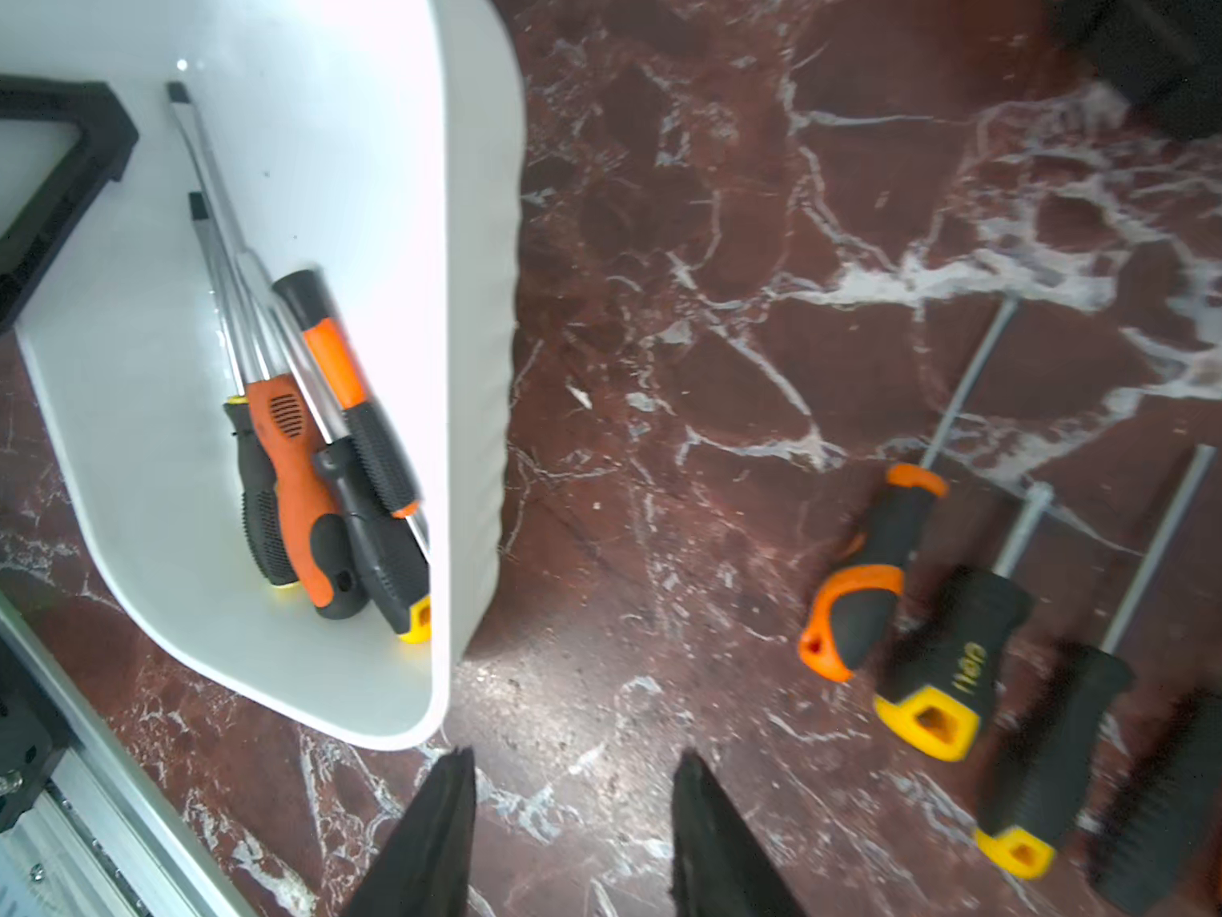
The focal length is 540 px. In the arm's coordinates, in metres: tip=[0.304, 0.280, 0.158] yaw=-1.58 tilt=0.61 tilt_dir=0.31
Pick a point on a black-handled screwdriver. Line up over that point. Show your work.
Black-handled screwdriver: pixel (1163, 809)
Spot straight below the gripper: (640, 636)
Gap right in the picture ≈ 0.173 m
Gap up in the picture ≈ -0.041 m
Picture right, in the arm's axes = (cos(yaw), sin(yaw)) = (cos(-1.58), sin(-1.58)) = (-0.009, -1.000)
Picture up, in the arm's axes = (-sin(yaw), cos(yaw)) = (1.000, -0.009)
Move = gap right · picture right + gap up · picture up = 0.173 · (-0.009, -1.000) + (-0.041) · (1.000, -0.009) = (-0.043, -0.173) m
Target = tip + move = (0.304, 0.280) + (-0.043, -0.173) = (0.261, 0.107) m
Distance to move = √((-0.043)² + (-0.173)²) = 0.178 m
Lined up already (within 0.02 m)? 0.178 ≥ 0.02, so no
